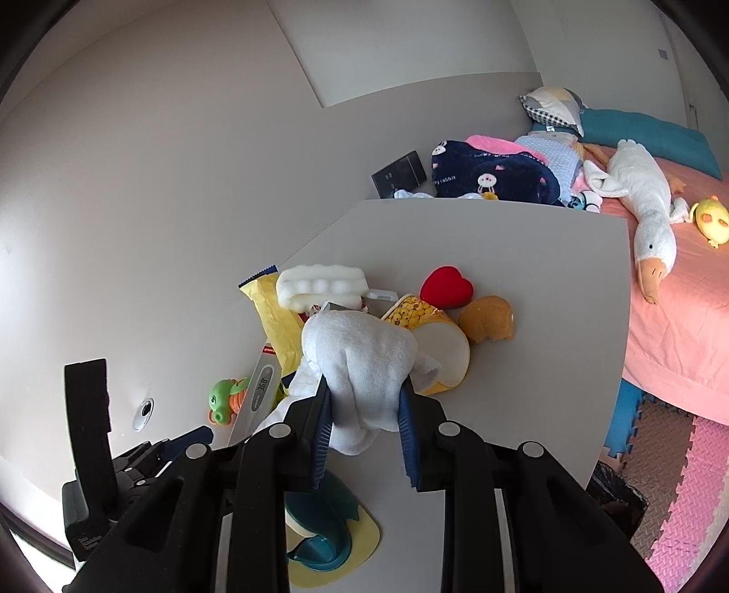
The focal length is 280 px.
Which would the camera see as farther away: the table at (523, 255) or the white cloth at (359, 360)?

the table

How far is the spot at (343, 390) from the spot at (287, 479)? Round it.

around 5 centimetres

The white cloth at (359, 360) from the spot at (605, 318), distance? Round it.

around 21 centimetres

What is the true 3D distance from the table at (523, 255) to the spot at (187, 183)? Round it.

around 46 centimetres

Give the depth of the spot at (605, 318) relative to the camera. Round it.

around 17 centimetres

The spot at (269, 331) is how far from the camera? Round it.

around 23 centimetres

